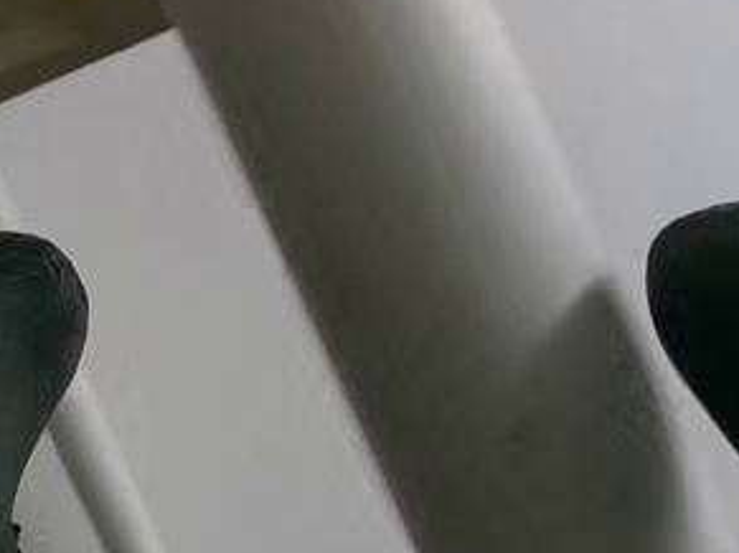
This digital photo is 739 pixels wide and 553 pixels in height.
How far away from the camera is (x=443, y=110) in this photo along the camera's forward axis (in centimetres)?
8.5

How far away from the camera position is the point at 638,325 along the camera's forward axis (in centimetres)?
9.4

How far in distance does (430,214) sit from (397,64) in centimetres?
1.3

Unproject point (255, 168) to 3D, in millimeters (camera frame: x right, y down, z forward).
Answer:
(-10, -9, 89)

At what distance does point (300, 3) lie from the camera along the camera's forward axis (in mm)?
82

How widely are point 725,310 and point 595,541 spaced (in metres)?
0.02

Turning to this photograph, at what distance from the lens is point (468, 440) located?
0.09m

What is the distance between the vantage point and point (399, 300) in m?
0.09

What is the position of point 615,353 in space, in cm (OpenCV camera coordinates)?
(2.1, 0.6, 9.1)

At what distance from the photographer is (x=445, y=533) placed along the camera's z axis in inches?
3.62

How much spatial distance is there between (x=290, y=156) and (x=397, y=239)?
0.037ft

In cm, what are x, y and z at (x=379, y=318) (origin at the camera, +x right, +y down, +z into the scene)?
(0.1, 0.3, 8.9)

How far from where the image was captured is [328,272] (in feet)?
0.29

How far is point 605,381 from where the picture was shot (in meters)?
0.09

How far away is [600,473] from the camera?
0.09m

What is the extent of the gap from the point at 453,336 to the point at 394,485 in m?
0.02
